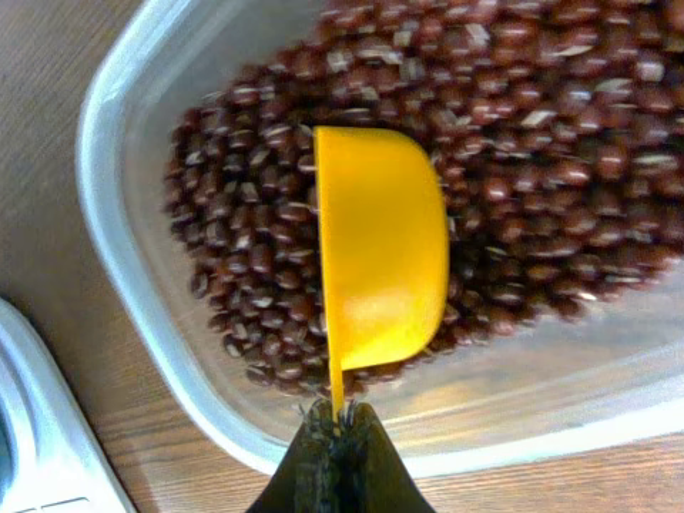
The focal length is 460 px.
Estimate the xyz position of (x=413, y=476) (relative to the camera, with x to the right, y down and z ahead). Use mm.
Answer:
(30, 91, 190)

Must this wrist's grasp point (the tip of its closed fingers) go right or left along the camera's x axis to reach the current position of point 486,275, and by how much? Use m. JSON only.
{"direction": "right", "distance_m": 0.035}

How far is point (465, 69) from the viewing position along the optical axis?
0.104m

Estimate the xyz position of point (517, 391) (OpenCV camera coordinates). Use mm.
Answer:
(62, 47, 161)

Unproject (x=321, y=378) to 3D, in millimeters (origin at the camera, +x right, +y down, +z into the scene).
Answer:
(-6, 34, 130)

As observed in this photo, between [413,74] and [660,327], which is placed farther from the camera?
[660,327]

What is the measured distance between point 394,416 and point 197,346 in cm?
9.2

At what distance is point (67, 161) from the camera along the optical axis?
0.246 meters

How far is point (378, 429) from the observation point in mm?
78

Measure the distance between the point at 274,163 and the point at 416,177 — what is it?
0.131ft

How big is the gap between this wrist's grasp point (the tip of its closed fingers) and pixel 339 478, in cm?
2.2

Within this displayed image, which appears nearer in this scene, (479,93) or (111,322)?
(479,93)

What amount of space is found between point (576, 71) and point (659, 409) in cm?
10.9

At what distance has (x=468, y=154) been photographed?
10.9cm

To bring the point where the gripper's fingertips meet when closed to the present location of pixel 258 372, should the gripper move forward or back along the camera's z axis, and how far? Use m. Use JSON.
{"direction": "forward", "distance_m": 0.041}

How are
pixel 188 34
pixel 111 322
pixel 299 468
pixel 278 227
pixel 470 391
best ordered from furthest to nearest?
pixel 111 322, pixel 470 391, pixel 278 227, pixel 188 34, pixel 299 468

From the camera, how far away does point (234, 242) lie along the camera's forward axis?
13.1 cm

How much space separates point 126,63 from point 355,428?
3.74 inches

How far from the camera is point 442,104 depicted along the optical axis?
108 millimetres

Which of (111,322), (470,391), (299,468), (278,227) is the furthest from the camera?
(111,322)

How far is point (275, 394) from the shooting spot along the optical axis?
0.135 meters

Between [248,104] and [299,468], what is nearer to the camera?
[299,468]

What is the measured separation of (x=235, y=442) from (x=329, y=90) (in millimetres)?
95

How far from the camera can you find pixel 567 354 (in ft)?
0.491

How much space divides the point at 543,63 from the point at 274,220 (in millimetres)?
75

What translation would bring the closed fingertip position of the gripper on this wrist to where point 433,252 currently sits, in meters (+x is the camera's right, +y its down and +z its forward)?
(0.020, -0.035, 0.011)

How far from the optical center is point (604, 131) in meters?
0.095
